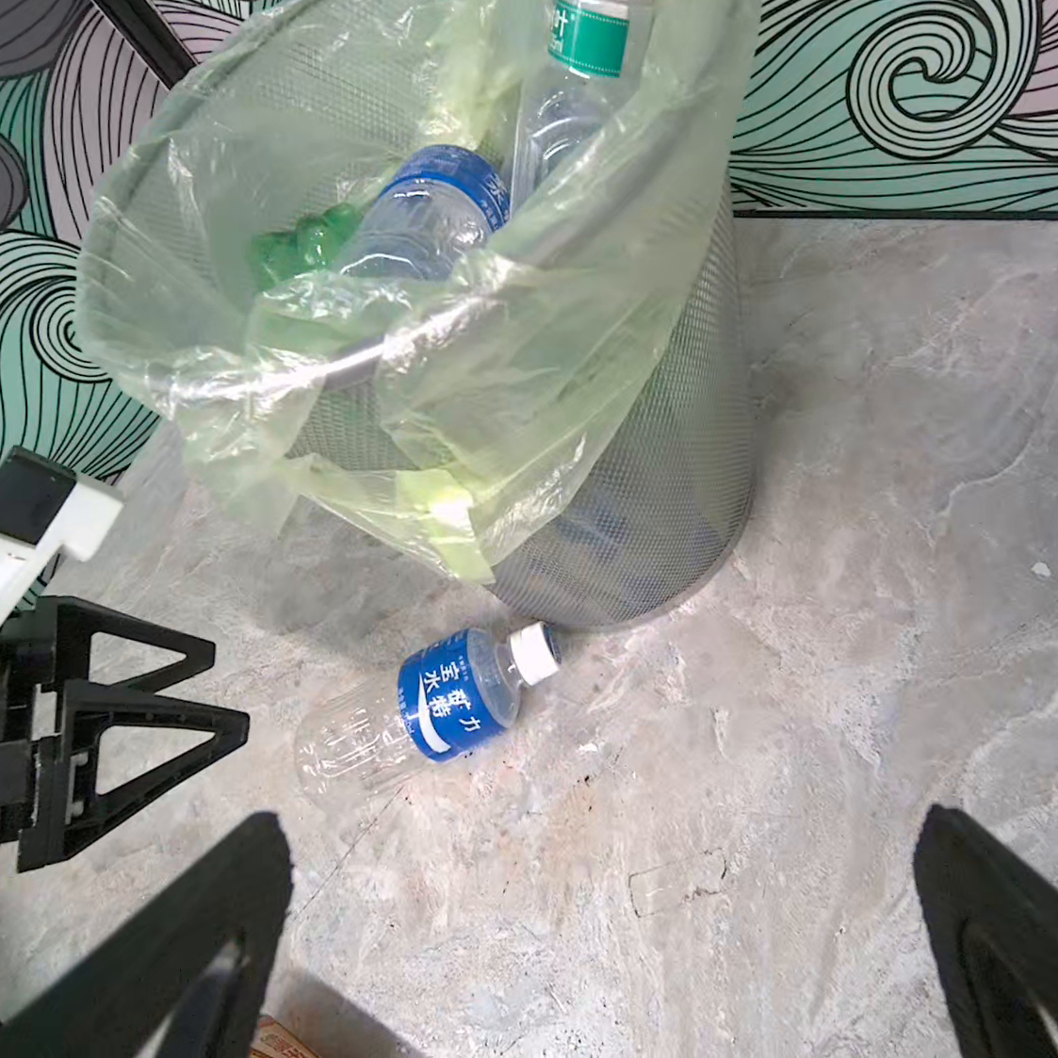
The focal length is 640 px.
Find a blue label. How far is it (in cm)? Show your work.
Location: (452, 722)
Edge pixels: (403, 715), (476, 686)
Size in pixels = sqrt((476 - 403)**2 + (715 - 686)**2) = 79 px
Physical size ~ 4.5 cm
Depth = focal length * physical size / size in pixels = 640 * 4.5 / 79 = 36.5 cm
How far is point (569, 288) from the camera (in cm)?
17.2
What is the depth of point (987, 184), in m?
0.479
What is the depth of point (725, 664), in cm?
38.1
